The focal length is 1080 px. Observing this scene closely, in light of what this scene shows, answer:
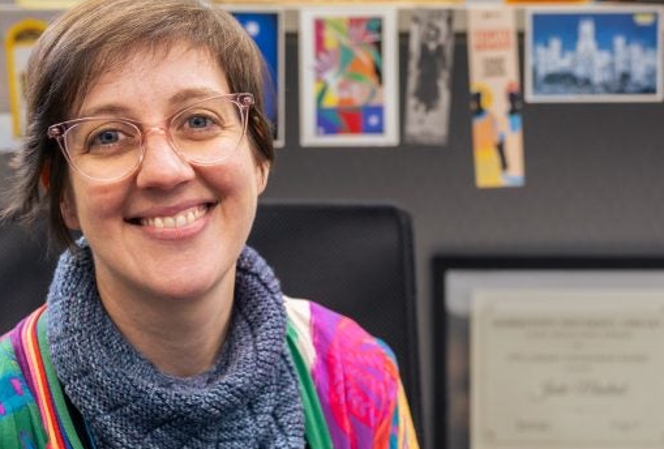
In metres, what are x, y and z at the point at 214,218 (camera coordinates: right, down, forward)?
(-0.09, 0.00, 0.84)

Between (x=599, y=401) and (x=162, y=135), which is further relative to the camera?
(x=599, y=401)

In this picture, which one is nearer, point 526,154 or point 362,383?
point 362,383

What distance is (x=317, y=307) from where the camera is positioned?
977 millimetres

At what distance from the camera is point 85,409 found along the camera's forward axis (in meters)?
0.82

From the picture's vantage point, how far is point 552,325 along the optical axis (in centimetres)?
145

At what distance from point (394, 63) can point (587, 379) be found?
519 mm

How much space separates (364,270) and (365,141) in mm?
264

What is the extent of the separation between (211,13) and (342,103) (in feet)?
1.35

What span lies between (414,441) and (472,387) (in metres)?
0.52

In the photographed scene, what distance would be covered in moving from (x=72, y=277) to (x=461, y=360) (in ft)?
2.36

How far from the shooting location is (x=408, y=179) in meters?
1.48

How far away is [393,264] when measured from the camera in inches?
40.4

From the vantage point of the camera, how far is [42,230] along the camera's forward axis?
101cm

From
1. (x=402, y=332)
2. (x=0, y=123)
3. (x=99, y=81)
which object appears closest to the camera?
(x=99, y=81)

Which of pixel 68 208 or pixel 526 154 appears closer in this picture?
pixel 68 208

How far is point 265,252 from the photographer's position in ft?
3.39

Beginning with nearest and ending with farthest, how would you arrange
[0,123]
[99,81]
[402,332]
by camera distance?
[99,81] < [402,332] < [0,123]

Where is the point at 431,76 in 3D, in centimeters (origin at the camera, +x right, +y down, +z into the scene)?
(12, -17, 128)

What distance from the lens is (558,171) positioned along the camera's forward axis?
147 cm

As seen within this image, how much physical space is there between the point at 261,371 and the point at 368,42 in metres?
0.51

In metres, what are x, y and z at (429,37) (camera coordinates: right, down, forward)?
(0.11, -0.22, 1.27)
